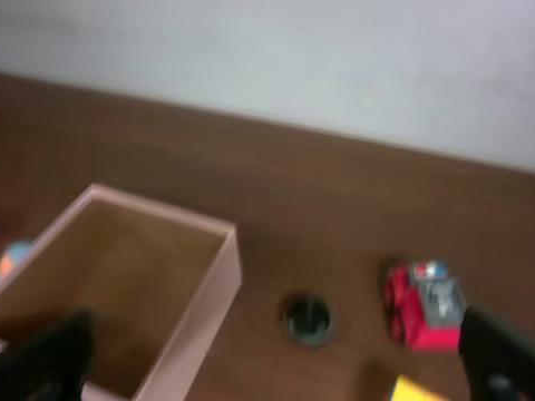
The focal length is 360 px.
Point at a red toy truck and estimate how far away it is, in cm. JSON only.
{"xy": [424, 300], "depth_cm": 34.7}
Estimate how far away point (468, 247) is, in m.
0.48
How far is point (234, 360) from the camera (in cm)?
38.1
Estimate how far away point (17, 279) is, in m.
0.35
